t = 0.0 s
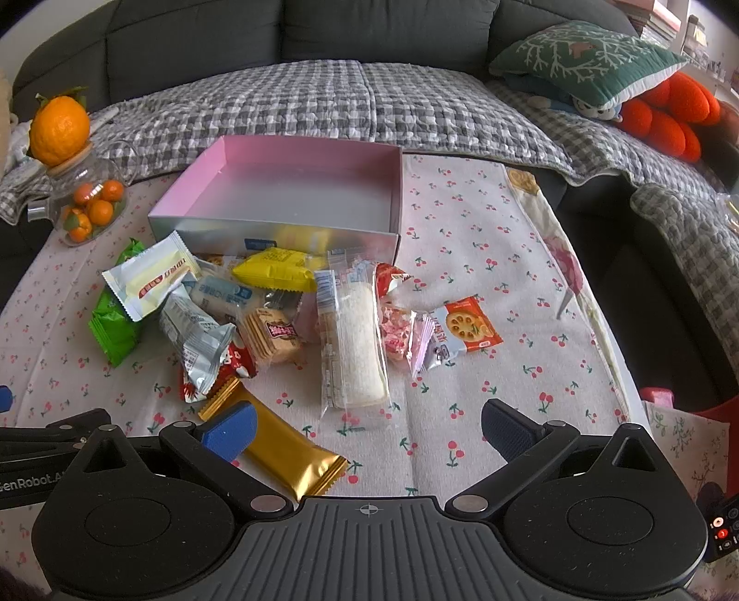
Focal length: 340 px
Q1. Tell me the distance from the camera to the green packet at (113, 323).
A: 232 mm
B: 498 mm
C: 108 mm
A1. A

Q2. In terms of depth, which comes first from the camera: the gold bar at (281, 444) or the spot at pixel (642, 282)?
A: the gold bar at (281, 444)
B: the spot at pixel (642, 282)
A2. A

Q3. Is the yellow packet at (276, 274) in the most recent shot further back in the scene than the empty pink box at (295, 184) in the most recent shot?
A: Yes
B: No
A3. B

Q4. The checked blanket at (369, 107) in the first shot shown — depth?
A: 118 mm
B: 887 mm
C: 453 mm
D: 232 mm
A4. C

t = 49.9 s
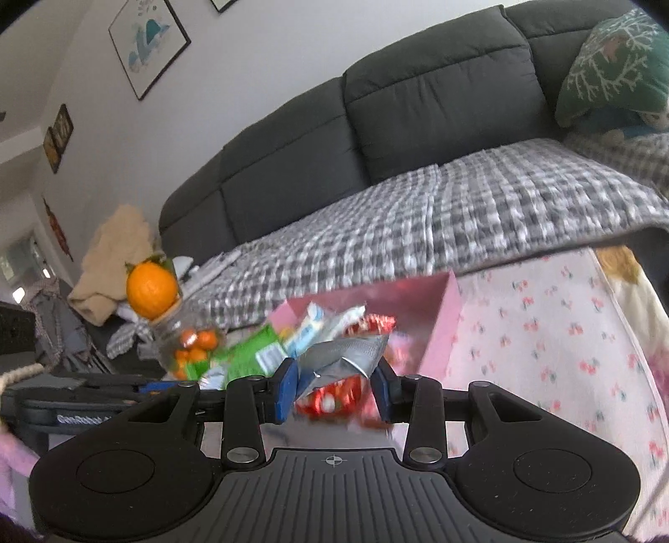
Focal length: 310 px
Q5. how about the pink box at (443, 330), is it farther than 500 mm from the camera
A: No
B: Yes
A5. A

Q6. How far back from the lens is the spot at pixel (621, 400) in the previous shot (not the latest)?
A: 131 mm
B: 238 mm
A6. B

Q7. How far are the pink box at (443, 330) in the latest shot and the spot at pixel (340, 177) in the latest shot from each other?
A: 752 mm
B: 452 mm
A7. A

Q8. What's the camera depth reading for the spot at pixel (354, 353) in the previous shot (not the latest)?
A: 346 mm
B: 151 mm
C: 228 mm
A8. C

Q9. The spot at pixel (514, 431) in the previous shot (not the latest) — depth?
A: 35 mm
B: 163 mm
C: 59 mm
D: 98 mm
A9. D

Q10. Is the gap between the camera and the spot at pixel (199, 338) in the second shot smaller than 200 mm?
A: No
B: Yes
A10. A

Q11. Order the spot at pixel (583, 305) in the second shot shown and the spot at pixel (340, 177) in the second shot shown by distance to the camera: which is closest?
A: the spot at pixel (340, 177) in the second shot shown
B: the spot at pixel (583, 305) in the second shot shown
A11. B

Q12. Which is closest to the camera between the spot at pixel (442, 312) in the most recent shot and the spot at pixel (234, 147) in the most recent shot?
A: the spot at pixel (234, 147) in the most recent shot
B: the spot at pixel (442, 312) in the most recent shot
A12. B

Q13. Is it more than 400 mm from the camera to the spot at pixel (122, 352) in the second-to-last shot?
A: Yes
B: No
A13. B

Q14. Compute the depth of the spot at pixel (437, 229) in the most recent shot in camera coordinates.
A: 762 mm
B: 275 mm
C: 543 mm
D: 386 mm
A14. D

